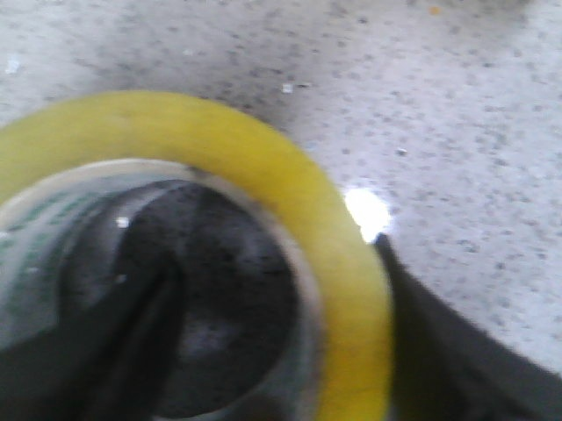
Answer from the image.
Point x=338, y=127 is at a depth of 5.5 in.
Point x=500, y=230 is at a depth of 5.5 in.
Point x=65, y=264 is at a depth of 5.4 in.
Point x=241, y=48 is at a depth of 5.5 in.
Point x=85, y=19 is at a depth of 5.5 in.
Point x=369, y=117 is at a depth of 5.5 in.
